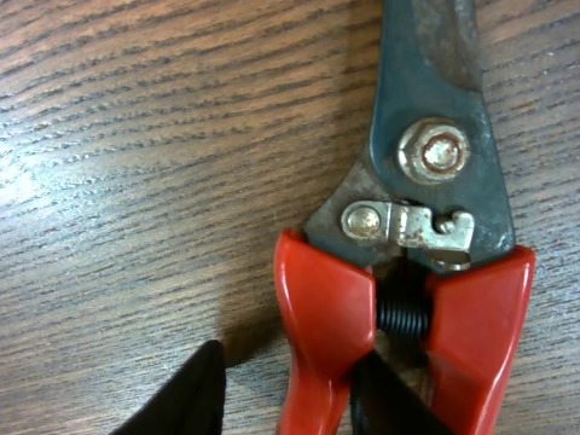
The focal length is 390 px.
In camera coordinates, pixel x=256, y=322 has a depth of 9.7 centimeters.
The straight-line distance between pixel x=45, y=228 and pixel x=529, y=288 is 10.8 centimeters.
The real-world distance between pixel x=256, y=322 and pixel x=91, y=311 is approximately 4.2 centimeters.
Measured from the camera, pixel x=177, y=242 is 9.3 centimeters away.
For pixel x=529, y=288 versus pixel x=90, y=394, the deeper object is pixel x=90, y=394.
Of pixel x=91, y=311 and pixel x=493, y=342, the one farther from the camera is pixel x=91, y=311.
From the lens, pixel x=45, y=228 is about 9.4 centimeters away.
